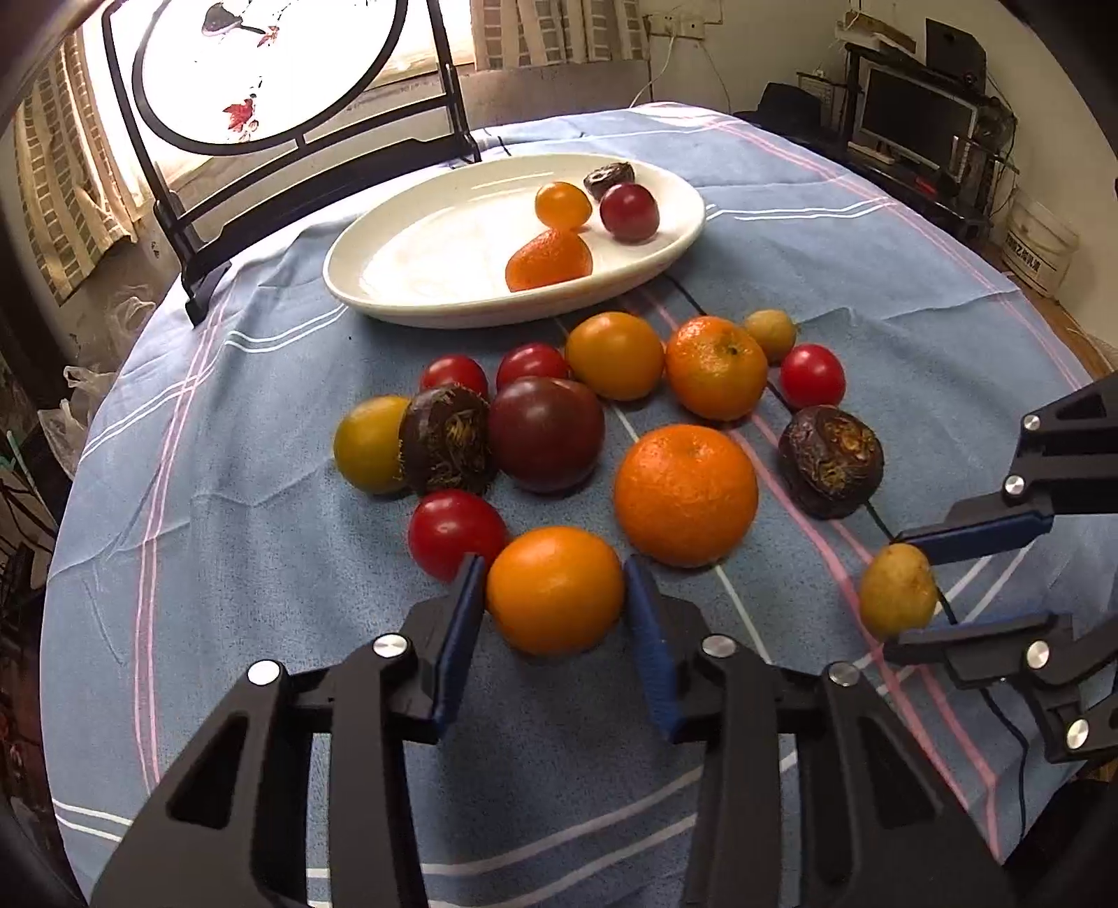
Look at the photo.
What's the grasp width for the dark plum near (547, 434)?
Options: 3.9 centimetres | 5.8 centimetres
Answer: 3.9 centimetres
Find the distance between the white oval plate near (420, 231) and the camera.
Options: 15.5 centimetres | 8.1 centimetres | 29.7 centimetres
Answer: 29.7 centimetres
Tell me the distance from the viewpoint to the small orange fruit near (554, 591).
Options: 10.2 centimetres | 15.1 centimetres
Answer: 10.2 centimetres
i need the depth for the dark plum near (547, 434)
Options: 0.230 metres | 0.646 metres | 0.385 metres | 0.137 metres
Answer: 0.137 metres
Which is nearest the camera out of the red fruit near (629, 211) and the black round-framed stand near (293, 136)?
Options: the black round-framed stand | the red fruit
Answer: the red fruit
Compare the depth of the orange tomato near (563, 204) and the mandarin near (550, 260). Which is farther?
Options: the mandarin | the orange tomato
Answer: the orange tomato
